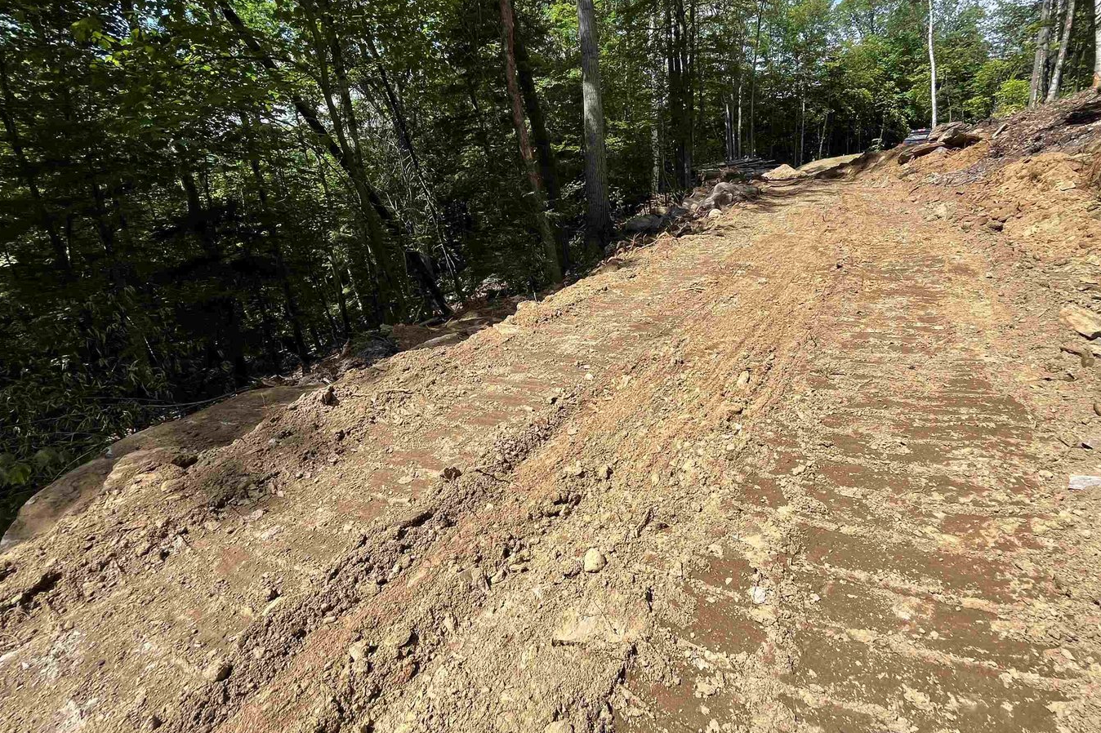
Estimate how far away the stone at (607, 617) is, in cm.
181.9
